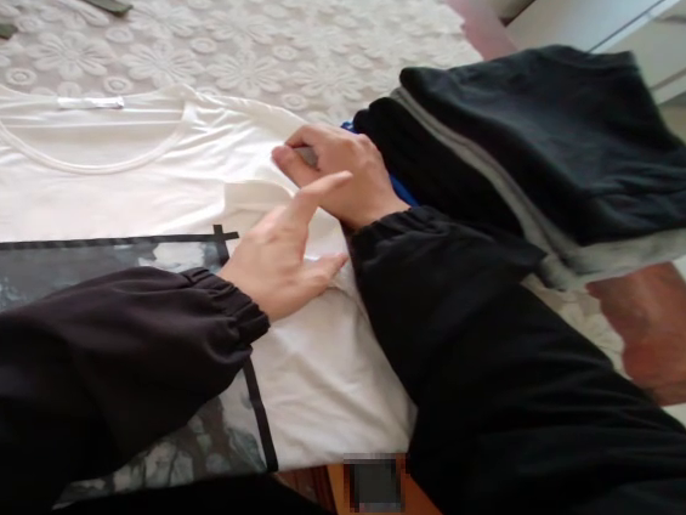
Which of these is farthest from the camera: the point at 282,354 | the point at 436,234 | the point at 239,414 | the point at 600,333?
the point at 600,333

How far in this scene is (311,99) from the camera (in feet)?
1.622

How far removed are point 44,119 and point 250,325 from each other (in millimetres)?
331

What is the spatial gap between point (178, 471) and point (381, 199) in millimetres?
344

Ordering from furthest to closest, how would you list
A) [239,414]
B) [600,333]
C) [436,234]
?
[600,333], [436,234], [239,414]

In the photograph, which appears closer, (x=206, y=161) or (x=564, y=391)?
(x=564, y=391)

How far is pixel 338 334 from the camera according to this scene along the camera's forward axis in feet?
1.141

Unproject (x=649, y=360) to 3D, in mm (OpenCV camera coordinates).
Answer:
(281, 145, 534)

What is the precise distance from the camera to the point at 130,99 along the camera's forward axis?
1.206 ft

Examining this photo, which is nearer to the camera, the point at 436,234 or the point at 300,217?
the point at 300,217

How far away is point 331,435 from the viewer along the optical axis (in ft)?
0.993

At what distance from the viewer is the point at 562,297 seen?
1.659 feet

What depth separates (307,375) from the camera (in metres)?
0.315

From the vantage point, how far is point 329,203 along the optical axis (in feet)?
1.244

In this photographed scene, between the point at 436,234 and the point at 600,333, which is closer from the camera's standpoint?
the point at 436,234

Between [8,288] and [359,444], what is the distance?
1.054 ft

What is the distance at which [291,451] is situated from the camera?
280 millimetres

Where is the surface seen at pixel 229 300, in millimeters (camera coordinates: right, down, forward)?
(-66, 35, 237)

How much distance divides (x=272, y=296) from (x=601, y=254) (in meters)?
0.271

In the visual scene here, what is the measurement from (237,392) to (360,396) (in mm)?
101

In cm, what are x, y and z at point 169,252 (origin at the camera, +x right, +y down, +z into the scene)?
(-14.1, -1.0, 30.9)

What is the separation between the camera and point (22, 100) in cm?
30.5

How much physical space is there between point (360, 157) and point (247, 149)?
109mm
